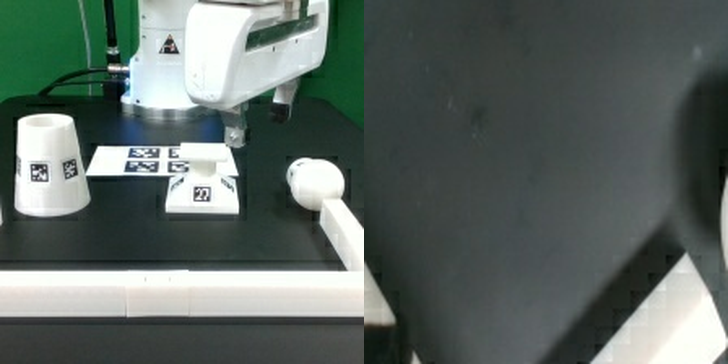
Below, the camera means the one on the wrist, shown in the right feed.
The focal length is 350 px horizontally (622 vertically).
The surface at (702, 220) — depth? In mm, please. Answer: 207 millimetres
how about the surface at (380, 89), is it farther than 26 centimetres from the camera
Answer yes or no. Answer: no
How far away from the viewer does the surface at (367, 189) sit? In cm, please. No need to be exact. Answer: 19 centimetres
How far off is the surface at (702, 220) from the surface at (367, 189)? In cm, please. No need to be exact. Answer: 19 centimetres
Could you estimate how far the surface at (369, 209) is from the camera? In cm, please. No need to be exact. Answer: 20 centimetres
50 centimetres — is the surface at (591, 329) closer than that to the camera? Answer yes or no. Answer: yes
